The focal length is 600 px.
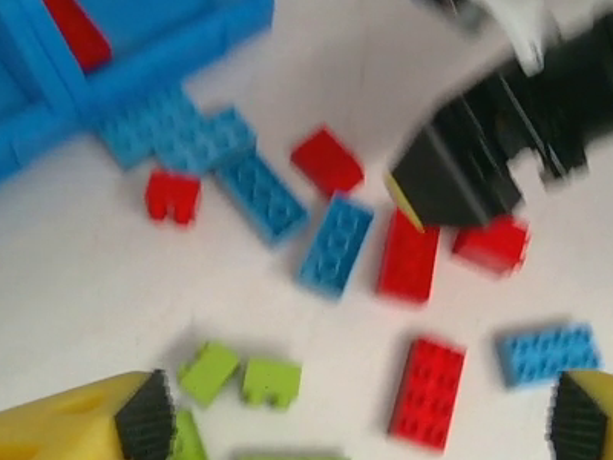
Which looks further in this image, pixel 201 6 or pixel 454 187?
pixel 201 6

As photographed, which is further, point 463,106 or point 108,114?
point 108,114

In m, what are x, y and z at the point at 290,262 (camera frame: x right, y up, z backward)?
(-0.010, -0.021, -0.406)

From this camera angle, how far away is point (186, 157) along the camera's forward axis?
40.3 cm

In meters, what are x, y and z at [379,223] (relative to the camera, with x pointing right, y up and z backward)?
(0.052, 0.005, -0.426)

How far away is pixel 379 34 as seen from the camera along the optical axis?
0.486m

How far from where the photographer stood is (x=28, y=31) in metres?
0.326

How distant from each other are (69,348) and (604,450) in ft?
1.118

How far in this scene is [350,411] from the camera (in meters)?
0.379

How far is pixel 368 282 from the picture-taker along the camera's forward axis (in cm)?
40.9

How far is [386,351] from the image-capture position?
1.295 feet

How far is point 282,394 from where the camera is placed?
1.136 ft

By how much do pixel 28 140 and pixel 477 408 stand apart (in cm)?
32.1

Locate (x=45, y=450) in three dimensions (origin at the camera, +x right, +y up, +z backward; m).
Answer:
(-0.029, -0.025, -0.072)

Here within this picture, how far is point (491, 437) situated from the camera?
38.6cm

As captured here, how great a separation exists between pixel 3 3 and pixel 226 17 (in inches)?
5.38

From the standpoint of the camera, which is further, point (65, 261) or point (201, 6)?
point (201, 6)

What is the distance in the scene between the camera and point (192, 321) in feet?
1.260

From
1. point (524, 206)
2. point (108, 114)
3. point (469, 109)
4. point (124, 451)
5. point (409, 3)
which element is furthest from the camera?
point (409, 3)

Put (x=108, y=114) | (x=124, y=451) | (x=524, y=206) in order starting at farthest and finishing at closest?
(x=524, y=206), (x=108, y=114), (x=124, y=451)

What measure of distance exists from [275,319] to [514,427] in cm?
16.9

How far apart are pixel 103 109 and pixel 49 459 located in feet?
1.136

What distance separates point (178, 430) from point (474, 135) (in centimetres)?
23.1
